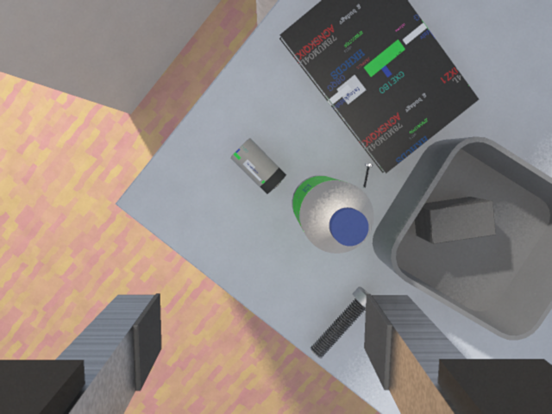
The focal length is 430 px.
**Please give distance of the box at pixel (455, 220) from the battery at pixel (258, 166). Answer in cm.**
Somewhere around 22.9 cm.

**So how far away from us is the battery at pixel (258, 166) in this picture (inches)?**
Close to 19.4 in.

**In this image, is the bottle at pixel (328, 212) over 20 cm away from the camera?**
yes

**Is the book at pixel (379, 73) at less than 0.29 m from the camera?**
no

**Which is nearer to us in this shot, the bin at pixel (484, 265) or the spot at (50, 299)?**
The closer one is the bin at pixel (484, 265).

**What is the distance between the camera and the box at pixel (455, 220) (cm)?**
Somewhere near 48.2 cm.

